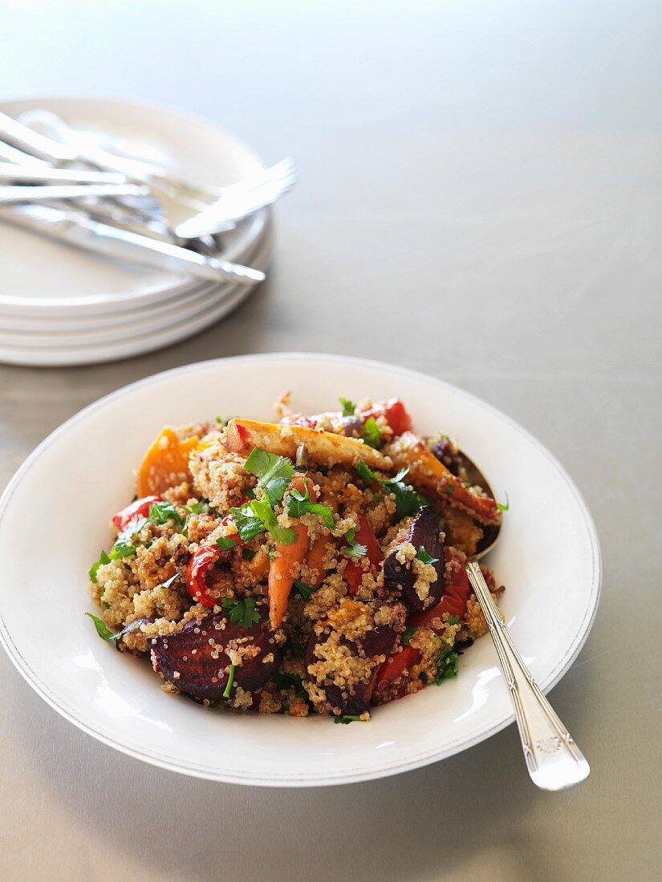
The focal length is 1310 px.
The width of the quinoa salad is 19 cm.
The roasted beetroot wedge at (212, 658) measures 4 cm across.
The camera is separated from the orange vegetable piece at (288, 559) by 62 cm.
Measured end to end, the roasted beetroot wedge at (212, 658) is approximately 6 cm.
The camera's distance to the silver fork at (143, 168) comes out to 96 cm.
The true length of the roasted carrot slice at (298, 435), not its pixel size, is 8 cm.
